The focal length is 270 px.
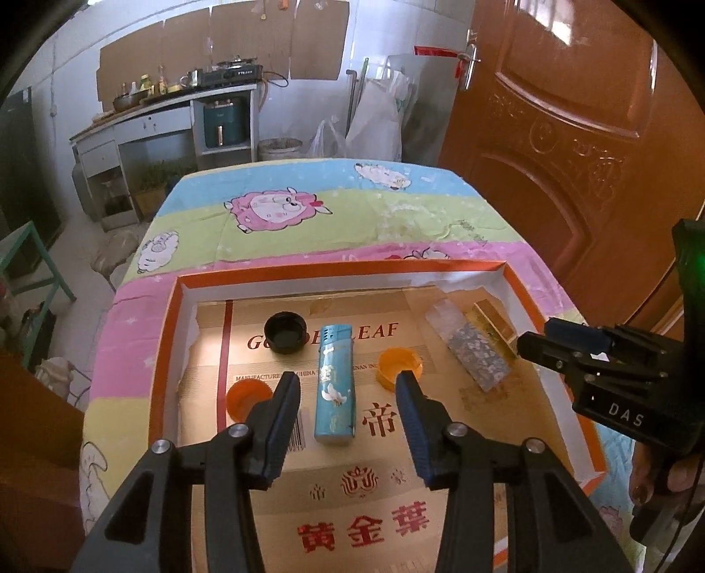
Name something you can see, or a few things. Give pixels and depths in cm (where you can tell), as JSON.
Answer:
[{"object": "kitchen counter", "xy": [176, 115], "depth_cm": 89.8}, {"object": "blue lighter", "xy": [335, 384], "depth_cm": 15.7}, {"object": "brown wooden door", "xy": [573, 146]}, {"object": "orange-rimmed cardboard tray", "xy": [170, 335], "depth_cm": 15.5}, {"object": "black cap", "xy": [285, 337], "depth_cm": 18.4}]

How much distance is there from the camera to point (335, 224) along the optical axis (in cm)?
29.7

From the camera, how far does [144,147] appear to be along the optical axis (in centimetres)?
112.0

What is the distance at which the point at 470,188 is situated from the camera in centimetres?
45.1

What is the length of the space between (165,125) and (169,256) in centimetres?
136.5

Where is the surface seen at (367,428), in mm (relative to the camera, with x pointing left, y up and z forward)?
(-11, -74, 155)

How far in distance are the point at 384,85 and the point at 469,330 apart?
1.368 metres

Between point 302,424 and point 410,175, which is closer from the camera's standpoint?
point 302,424

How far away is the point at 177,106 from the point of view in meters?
0.873

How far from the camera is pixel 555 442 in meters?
0.154

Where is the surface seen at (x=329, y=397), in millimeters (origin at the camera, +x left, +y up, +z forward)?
(12, -52, 151)

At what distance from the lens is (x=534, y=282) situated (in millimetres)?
283

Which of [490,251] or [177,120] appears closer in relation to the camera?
[490,251]

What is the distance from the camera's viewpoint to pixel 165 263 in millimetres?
230

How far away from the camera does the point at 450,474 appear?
64 mm

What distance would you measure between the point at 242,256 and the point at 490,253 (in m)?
0.290

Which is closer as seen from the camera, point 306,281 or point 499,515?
point 499,515

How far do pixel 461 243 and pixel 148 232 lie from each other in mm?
396
